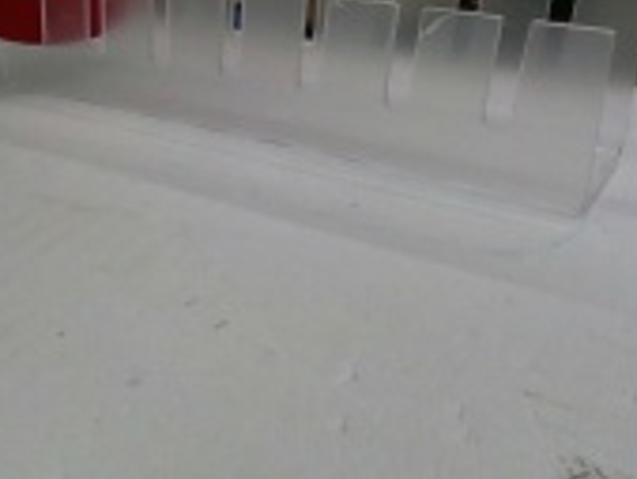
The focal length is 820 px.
camera depth of point (254,20): 32.5 cm.
camera depth of point (314,47): 31.7 cm.
camera depth of point (348,205): 30.1 cm.
camera depth of point (431,277): 25.8 cm.
